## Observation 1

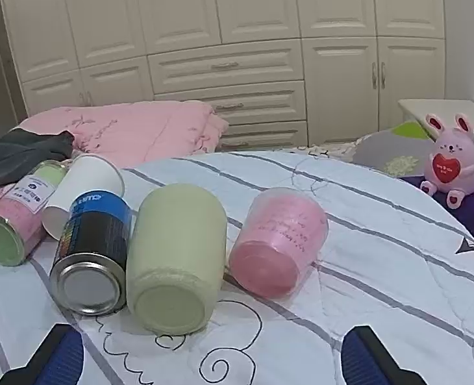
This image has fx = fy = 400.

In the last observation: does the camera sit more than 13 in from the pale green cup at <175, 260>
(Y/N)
N.
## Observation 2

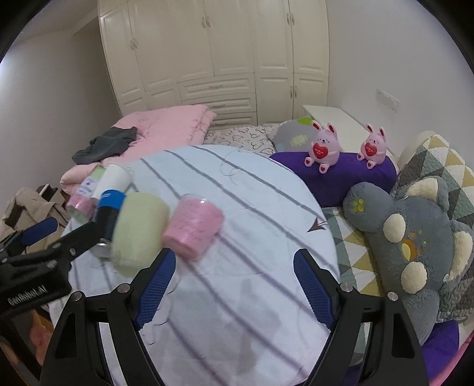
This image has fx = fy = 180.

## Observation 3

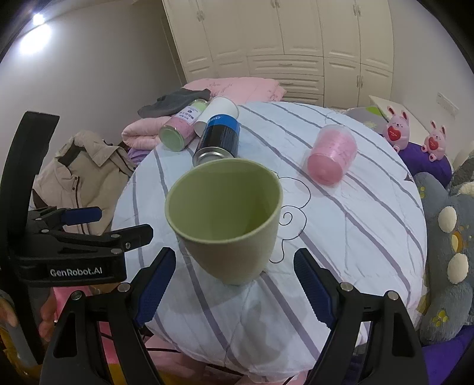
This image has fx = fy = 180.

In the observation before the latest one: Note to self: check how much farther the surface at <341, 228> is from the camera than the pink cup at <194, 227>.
The surface at <341, 228> sits 15.3 in further back.
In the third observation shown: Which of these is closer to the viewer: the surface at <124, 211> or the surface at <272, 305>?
The surface at <272, 305>, I think.
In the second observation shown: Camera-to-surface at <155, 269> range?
The depth is 3.4 in.
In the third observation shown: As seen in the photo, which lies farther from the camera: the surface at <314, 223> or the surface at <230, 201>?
The surface at <314, 223>.
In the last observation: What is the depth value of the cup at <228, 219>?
Its depth is about 6.7 in.
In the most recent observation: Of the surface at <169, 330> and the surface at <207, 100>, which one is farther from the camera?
It's the surface at <207, 100>.
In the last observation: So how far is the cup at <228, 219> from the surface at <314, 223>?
It's about 4.1 in.
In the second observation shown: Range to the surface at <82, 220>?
I'd estimate 11.5 in.
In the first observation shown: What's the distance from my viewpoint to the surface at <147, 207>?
Around 12.5 in.
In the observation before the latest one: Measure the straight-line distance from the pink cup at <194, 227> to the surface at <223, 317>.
Roughly 4.4 in in a straight line.
